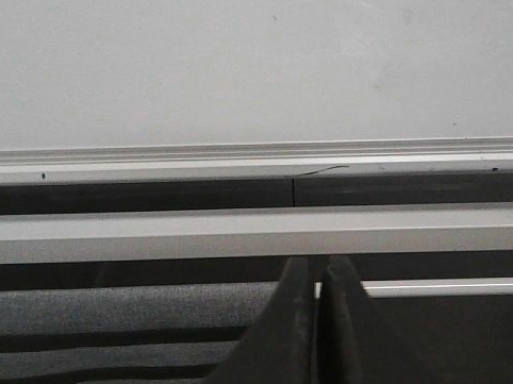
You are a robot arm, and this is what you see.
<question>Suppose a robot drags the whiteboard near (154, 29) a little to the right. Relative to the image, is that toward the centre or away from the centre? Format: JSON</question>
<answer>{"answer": "toward the centre"}</answer>
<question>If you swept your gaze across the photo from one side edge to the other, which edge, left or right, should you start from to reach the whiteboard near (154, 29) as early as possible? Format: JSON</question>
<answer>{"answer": "left"}</answer>
